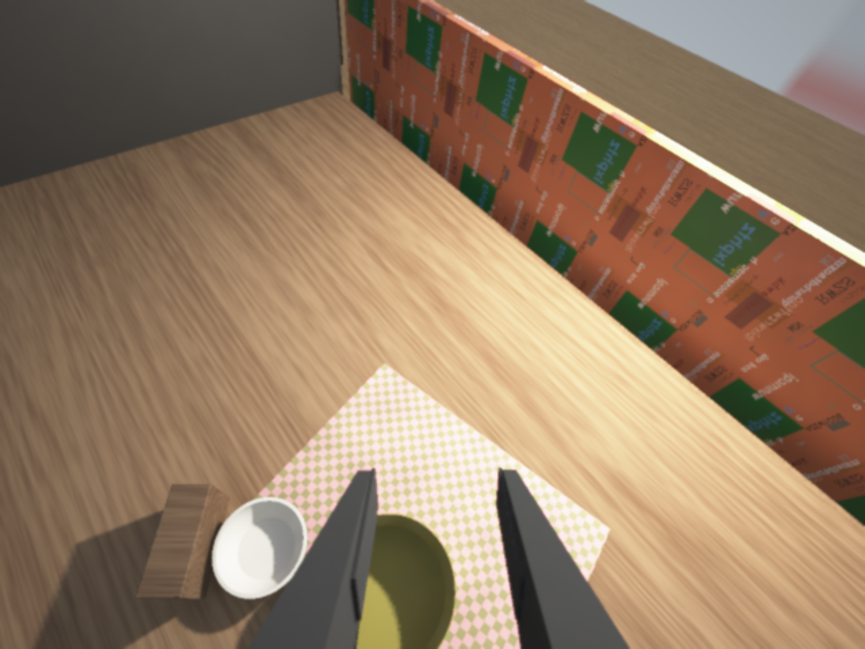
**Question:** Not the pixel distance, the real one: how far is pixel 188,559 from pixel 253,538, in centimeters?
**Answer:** 7 centimeters

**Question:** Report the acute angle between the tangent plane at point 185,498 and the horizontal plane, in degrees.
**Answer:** 0°

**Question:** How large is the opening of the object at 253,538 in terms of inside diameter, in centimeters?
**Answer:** 8 centimeters

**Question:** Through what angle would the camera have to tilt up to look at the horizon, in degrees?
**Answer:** 55°

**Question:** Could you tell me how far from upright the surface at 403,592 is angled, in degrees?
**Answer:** 90°

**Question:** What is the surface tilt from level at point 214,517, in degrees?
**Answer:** 90°

